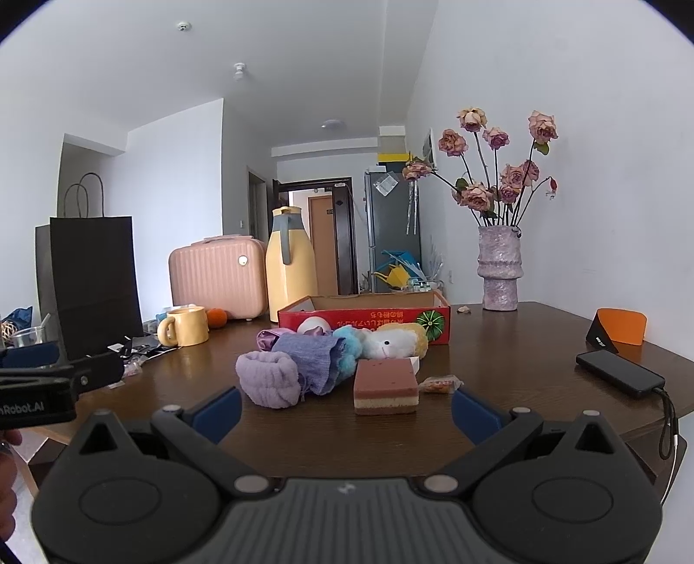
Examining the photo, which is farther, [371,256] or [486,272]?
[371,256]

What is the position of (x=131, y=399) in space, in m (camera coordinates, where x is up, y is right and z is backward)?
(-0.130, -0.318, -0.384)

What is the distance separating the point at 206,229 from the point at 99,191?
1.769 meters

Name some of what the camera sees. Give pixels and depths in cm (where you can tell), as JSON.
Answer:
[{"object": "lilac terry headband", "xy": [269, 384], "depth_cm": 36.0}, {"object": "red cardboard box", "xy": [369, 315], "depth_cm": 59.9}, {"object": "blue-purple folded cloth", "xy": [312, 356], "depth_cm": 40.6}, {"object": "desk", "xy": [499, 347], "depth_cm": 53.3}, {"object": "pale ball", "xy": [315, 324]}, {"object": "white-and-yellow plush toy", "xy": [391, 343], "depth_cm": 45.3}]

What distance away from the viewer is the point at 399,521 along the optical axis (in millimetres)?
49

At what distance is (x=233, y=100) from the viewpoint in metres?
2.820

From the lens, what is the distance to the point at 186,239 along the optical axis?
2.976m

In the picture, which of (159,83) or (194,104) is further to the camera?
(194,104)

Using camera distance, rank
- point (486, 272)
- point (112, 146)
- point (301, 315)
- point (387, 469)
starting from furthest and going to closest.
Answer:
point (112, 146)
point (486, 272)
point (301, 315)
point (387, 469)

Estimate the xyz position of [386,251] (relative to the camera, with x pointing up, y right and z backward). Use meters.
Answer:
(0.582, 0.380, -3.139)

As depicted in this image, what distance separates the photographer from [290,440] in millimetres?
300

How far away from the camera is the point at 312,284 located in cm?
87.0

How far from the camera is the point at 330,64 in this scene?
2.342m

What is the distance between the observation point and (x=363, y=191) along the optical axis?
4.914m

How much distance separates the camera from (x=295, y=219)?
838 mm

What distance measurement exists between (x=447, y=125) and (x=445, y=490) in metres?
2.284

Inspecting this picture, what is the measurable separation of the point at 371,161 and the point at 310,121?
1424 mm

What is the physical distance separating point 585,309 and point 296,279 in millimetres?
792
